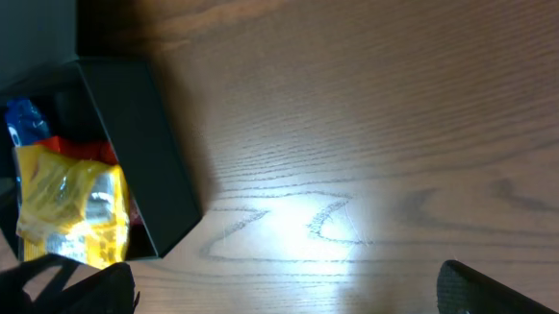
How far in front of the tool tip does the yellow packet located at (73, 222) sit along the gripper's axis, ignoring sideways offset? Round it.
I'd say 6 in.
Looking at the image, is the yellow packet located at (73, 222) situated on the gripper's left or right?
That's left.
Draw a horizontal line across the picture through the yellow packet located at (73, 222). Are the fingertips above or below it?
The fingertips appear below the yellow packet located at (73, 222) in the picture.
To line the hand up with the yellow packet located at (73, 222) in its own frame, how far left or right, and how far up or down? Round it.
It's 7 in to the left and 3 in down in the gripper's frame.
